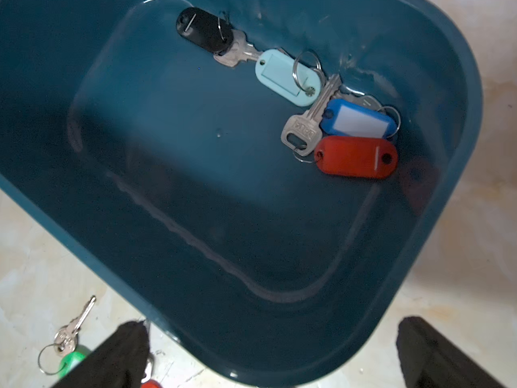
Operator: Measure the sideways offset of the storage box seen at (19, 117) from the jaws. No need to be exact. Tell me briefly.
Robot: Estimate: 16 cm to the left.
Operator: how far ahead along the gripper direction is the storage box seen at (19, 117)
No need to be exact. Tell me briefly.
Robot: Still 11 cm.
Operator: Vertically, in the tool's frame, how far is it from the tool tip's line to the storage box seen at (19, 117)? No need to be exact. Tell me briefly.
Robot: 5 cm up in the tool frame.
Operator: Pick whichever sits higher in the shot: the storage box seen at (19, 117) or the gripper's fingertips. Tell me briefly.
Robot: The storage box seen at (19, 117) is higher in the shot.
